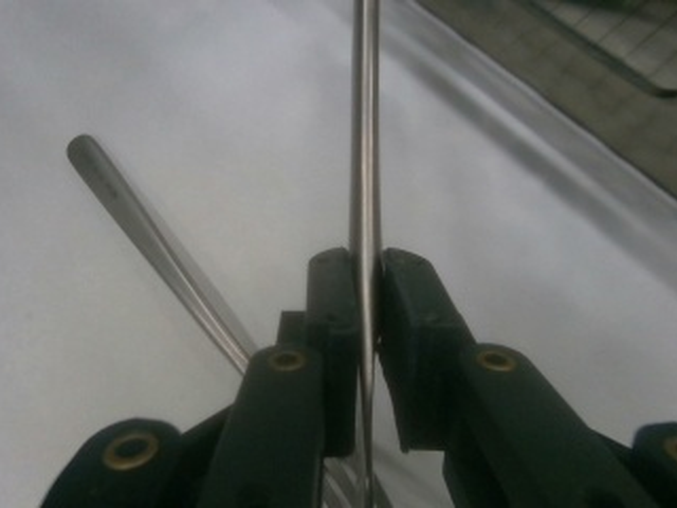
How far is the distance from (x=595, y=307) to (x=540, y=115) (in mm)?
66

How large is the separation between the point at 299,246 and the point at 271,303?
21 millimetres

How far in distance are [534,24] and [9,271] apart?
20.2cm

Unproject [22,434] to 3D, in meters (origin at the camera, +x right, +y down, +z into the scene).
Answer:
(-0.108, 0.062, 0.152)

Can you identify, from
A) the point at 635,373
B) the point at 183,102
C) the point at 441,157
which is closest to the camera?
the point at 635,373

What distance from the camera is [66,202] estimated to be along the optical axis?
0.177 m

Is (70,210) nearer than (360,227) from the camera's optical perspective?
No

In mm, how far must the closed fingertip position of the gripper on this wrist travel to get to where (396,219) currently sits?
47

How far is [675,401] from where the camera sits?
0.419ft

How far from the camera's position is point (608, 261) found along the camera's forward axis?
141 mm

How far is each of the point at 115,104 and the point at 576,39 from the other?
0.168 metres

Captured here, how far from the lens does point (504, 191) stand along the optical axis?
5.96 inches

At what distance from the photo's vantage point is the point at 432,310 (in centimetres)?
7.5

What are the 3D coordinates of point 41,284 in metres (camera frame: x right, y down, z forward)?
(-0.111, 0.011, 0.168)

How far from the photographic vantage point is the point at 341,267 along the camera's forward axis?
9.2 cm

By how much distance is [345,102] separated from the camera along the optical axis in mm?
170

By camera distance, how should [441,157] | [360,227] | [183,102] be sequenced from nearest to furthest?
[360,227]
[441,157]
[183,102]

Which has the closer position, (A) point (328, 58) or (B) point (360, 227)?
(B) point (360, 227)

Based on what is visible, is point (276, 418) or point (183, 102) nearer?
point (276, 418)

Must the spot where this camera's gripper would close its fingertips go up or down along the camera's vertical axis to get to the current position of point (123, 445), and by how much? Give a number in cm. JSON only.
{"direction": "down", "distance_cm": 1.7}

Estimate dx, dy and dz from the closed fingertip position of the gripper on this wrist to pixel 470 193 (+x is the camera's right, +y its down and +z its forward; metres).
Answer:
(0.038, -0.026, 0.040)

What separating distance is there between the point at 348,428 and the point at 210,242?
10.6 centimetres

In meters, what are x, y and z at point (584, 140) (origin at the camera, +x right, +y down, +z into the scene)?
(0.080, -0.037, 0.152)

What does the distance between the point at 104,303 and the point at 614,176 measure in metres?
0.177

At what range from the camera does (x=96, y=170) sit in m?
0.177

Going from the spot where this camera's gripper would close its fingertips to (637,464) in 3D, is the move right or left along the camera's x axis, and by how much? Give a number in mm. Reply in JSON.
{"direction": "right", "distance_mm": 31}

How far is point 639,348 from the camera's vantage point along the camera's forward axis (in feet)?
0.436
